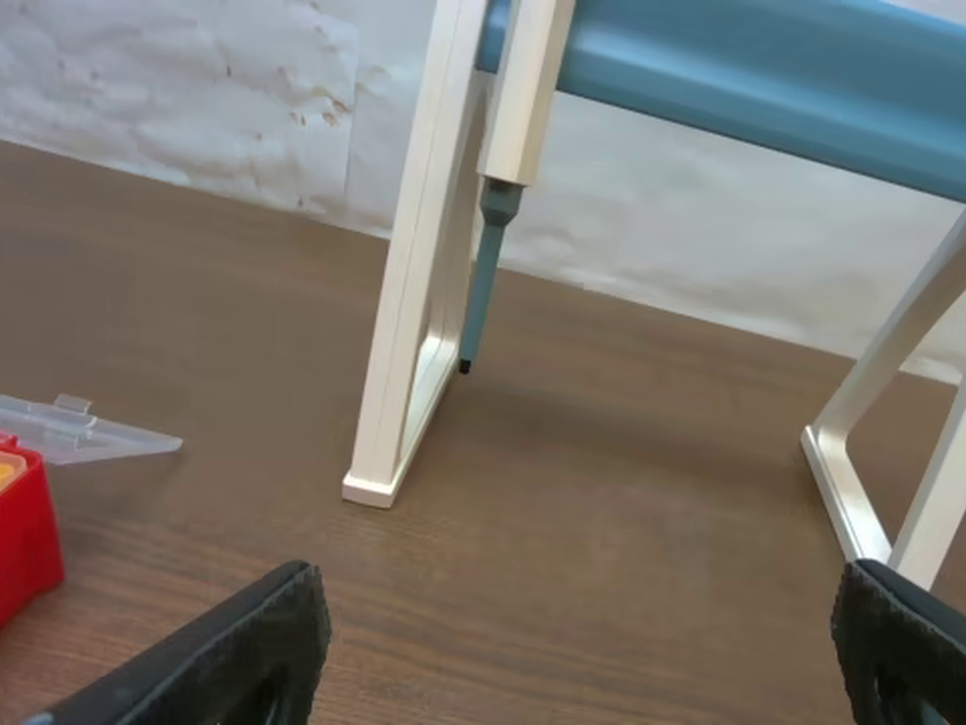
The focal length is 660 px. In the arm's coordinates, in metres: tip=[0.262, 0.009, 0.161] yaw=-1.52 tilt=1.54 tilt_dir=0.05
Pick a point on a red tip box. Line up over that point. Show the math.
Red tip box: pixel (1, 540)
Going straight down, the gripper lands: below the image
Offset right in the image ≈ -0.174 m
Offset up in the image ≈ 0.090 m
Image right, in the arm's axes = (cos(yaw), sin(yaw)) = (cos(-1.52), sin(-1.52)) = (0.051, -0.999)
Image up, in the arm's axes = (-sin(yaw), cos(yaw)) = (0.999, 0.051)
Move = offset right × image right + offset up × image up = -0.174 × (0.051, -0.999) + 0.090 × (0.999, 0.051) = (0.081, 0.178) m
Goal = tip + move = (0.262, 0.009) + (0.081, 0.178) = (0.343, 0.187) m
Length of the move = √(0.081² + 0.178²) = 0.196 m
Already lined up (within 0.02 m)? 0.196 ≥ 0.02, so no
